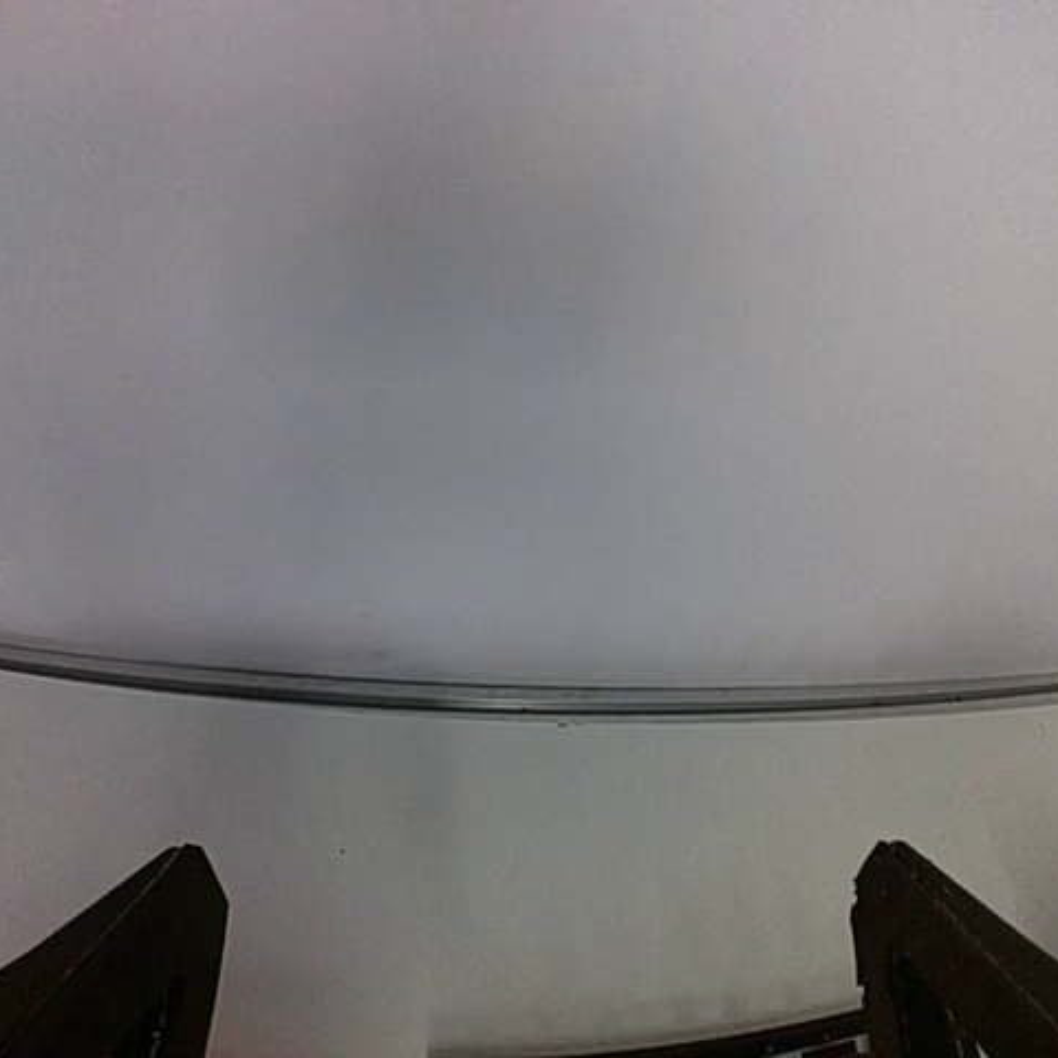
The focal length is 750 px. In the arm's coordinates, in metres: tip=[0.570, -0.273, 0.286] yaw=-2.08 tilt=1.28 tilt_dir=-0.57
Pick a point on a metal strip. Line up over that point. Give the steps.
Metal strip: at (333, 693)
Spot straight below the gripper: below the picture
Offset right in the picture: about -0.066 m
Offset up in the picture: about 0.209 m
Picture right, in the arm's axes = (cos(yaw), sin(yaw)) = (cos(-2.08), sin(-2.08)) = (-0.487, -0.873)
Picture up, in the arm's axes = (-sin(yaw), cos(yaw)) = (0.873, -0.487)
Move = offset right * picture right + offset up * picture up = -0.066 * (-0.487, -0.873) + 0.209 * (0.873, -0.487) = (0.215, -0.044) m
Goal = tip + move = (0.570, -0.273) + (0.215, -0.044) = (0.785, -0.317) m
Length of the move = sqrt(0.215^2 + (-0.044)^2) = 0.219 m
Lined up to begin with (within 0.02 m)? 0.219 >= 0.02, so no
